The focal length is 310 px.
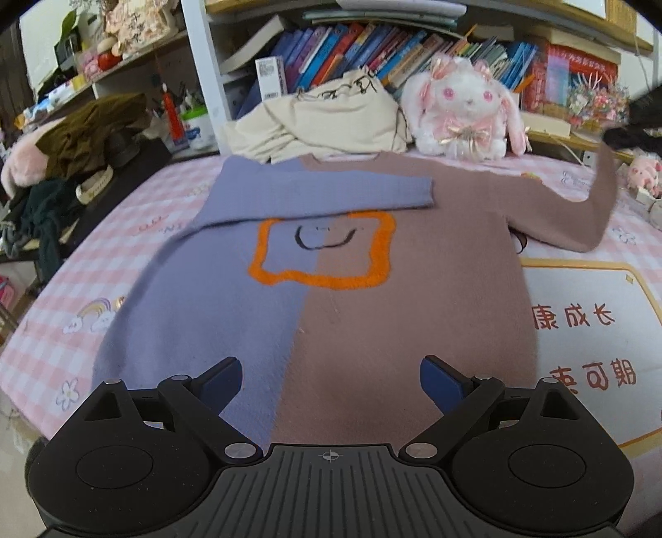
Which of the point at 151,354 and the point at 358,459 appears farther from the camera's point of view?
the point at 151,354

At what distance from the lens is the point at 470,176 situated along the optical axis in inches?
15.25

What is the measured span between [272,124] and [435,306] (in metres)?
0.457

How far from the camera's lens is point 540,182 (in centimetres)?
36.3

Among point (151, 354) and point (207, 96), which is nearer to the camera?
point (151, 354)

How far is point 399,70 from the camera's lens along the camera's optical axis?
0.489m

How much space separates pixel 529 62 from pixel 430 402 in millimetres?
649

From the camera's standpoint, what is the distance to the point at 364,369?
20.2 cm

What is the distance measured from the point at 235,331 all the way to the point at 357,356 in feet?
0.332

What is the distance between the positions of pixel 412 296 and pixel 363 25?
0.549m

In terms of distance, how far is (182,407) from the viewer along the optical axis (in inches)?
2.94

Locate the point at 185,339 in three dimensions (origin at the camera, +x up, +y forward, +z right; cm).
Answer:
(-4.6, 24.3, -12.6)

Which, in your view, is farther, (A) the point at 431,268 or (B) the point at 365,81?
(B) the point at 365,81

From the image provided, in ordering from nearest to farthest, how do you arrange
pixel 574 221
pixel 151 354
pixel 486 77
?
pixel 151 354 → pixel 574 221 → pixel 486 77

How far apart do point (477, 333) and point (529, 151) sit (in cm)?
48.0

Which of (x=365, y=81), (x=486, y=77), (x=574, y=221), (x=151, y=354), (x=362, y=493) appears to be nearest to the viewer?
(x=362, y=493)

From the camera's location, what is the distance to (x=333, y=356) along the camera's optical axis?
0.213 m

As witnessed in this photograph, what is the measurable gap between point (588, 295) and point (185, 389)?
0.328 metres

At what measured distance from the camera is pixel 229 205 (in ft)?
1.245

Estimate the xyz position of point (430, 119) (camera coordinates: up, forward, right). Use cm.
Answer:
(26.6, 42.5, 15.8)

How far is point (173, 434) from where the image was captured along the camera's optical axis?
60 millimetres

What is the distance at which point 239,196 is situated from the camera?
0.391m

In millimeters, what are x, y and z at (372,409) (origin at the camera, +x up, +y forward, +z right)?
(-77, 182, 25)
